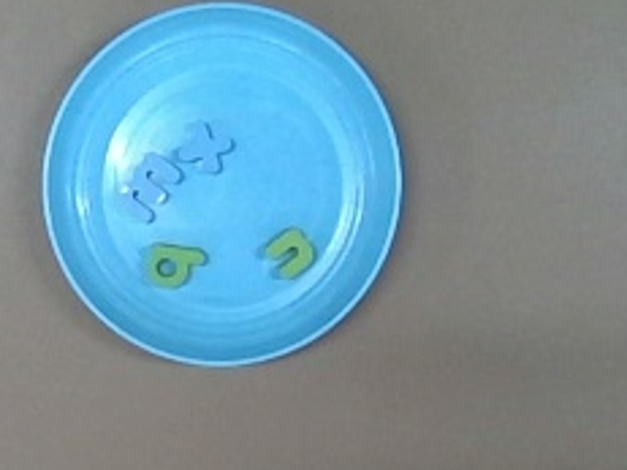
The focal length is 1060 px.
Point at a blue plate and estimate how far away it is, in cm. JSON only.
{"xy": [337, 123], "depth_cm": 59.3}
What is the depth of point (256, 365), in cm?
62.8
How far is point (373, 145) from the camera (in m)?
0.59
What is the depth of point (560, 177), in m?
0.61
